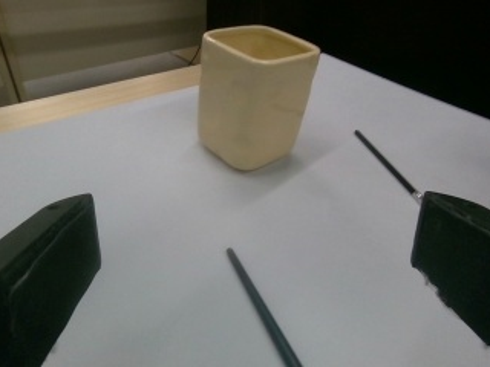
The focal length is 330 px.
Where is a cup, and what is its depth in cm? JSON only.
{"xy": [259, 61], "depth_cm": 24.6}
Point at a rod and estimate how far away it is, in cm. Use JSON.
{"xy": [285, 352], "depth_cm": 19.0}
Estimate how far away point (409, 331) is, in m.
0.212
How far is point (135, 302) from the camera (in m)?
0.209
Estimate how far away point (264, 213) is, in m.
0.281
